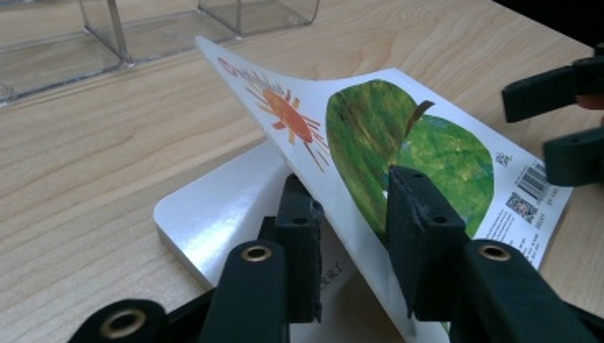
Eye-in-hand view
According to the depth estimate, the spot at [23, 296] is 12.4 centimetres from the camera.
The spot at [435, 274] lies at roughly 7.3 centimetres from the camera.
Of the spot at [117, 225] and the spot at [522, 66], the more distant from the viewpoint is the spot at [522, 66].
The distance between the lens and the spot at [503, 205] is 17.2 centimetres.
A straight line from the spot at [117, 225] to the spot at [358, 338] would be 10.5 centimetres long.
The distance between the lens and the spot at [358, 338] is 12.7 centimetres.
